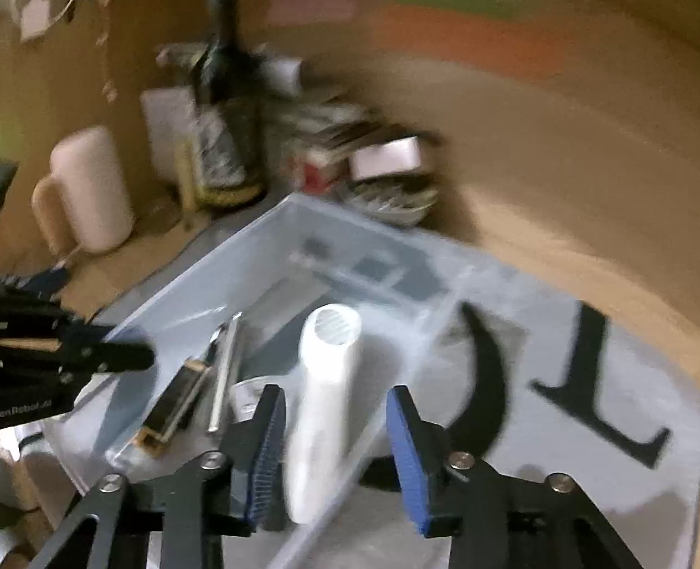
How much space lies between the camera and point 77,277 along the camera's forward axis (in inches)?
12.66

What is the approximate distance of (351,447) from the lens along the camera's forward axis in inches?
8.07

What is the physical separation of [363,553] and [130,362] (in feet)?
0.58

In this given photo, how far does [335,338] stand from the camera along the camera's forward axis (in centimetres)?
22.6

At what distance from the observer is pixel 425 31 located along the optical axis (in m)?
0.30

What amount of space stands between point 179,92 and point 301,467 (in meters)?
0.42

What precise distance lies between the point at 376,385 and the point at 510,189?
0.910 feet

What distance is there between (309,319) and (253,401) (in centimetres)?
7.1

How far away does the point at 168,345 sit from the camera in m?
0.21

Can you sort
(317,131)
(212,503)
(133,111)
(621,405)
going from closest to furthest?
(212,503)
(621,405)
(317,131)
(133,111)

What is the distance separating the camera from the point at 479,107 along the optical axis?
326mm

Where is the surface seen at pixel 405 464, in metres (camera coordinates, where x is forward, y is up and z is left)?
(0.085, -0.049, -0.016)

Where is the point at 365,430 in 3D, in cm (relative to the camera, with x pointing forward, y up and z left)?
(21.5, -9.7, -1.1)

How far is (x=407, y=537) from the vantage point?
16.2 centimetres

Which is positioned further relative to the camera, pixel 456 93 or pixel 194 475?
pixel 456 93

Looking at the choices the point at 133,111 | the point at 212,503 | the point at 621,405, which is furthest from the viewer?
the point at 133,111

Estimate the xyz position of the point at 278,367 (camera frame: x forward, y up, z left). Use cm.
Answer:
(24.6, -6.1, 5.3)

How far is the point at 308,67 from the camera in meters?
0.40

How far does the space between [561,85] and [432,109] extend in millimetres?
158

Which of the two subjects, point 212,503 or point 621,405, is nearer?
point 212,503

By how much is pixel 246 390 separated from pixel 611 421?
0.993 ft

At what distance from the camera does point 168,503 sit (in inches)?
2.16
